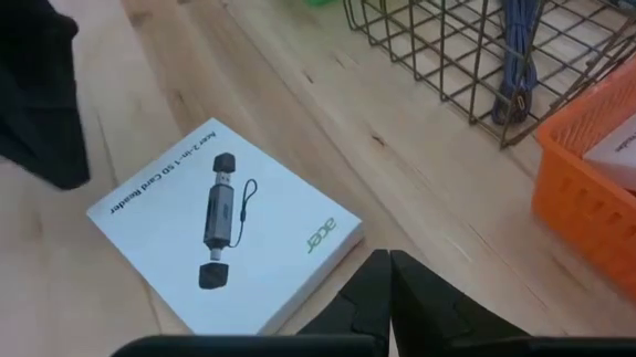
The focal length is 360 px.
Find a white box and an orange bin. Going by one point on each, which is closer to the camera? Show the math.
White box: pixel (301, 231), depth ≈ 17.0 cm
Orange bin: pixel (617, 224), depth ≈ 13.2 cm
Depths: 13.2 < 17.0
Closer to the camera: orange bin
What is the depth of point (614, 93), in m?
0.16
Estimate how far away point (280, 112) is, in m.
0.24
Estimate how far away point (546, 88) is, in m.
0.24
